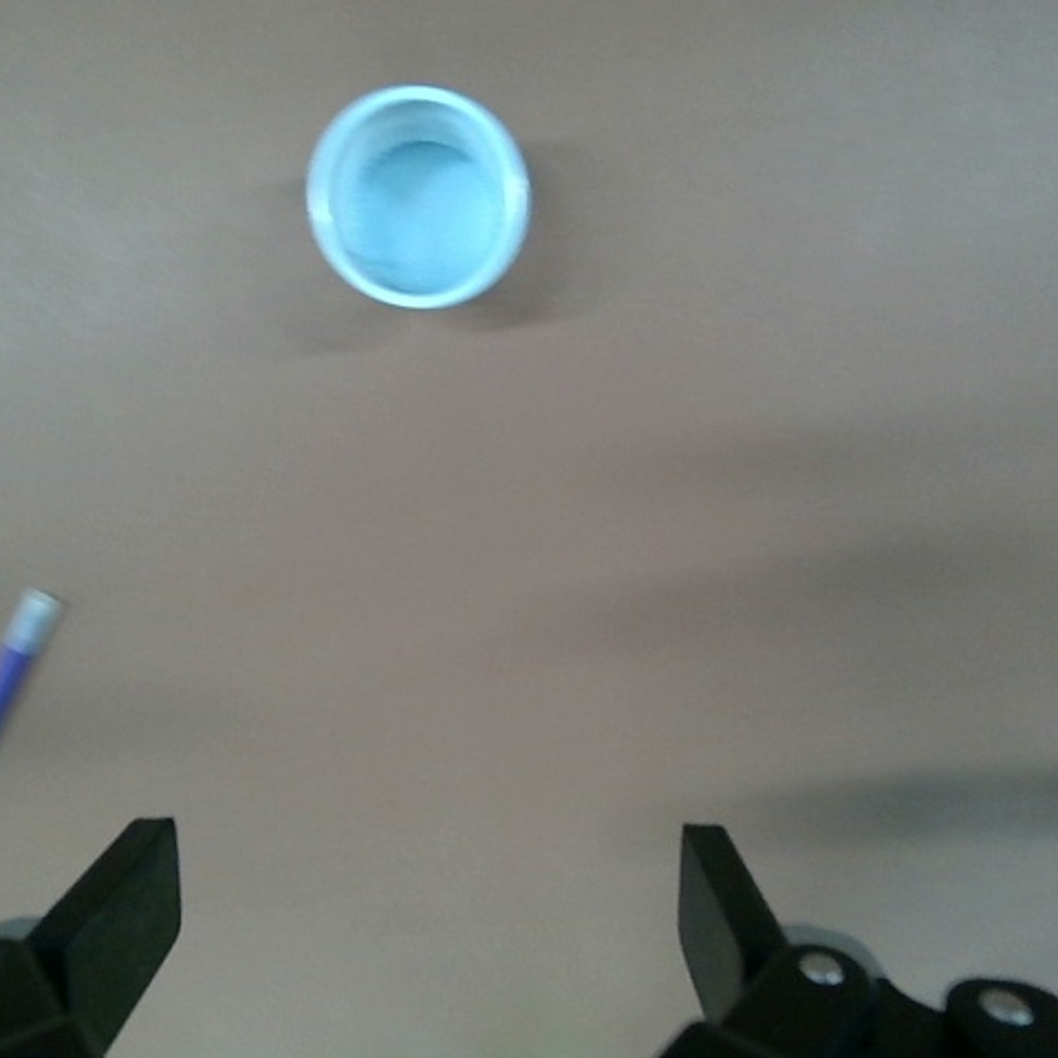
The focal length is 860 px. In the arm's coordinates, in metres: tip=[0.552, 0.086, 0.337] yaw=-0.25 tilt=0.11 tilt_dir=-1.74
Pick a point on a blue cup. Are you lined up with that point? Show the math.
Blue cup: at (417, 177)
Spot straight below the gripper: (465, 505)
Error right in the picture ≈ -0.022 m
Error up in the picture ≈ 0.178 m
Picture right, in the arm's axes = (cos(yaw), sin(yaw)) = (cos(-0.25), sin(-0.25)) = (0.969, -0.247)
Picture up, in the arm's axes = (-sin(yaw), cos(yaw)) = (0.247, 0.969)
Move = error right * picture right + error up * picture up = -0.022 * (0.969, -0.247) + 0.178 * (0.247, 0.969) = (0.023, 0.178) m
Target = tip + move = (0.552, 0.086) + (0.023, 0.178) = (0.575, 0.264) m
Distance to move = sqrt(0.023^2 + 0.178^2) = 0.179 m
Lined up (within 0.02 m)? 0.179 >= 0.02, so no
